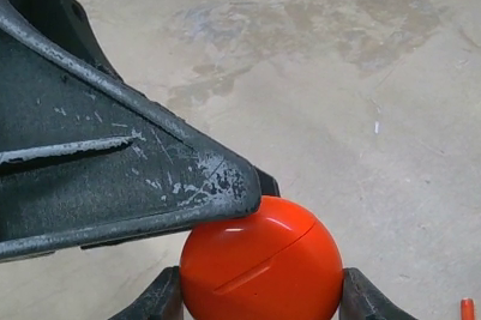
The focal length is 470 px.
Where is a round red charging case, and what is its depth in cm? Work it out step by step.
Location: (260, 282)
Edge pixels: (189, 312), (336, 246)
Span in pixels = sqrt((336 - 189)^2 + (312 - 246)^2) = 161 px
Actual span: about 4.7 cm
Depth = focal length * actual span / span in pixels = 470 * 4.7 / 161 = 13.7 cm
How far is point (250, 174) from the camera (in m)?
0.119
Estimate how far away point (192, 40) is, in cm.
40.7
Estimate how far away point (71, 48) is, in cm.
16.6
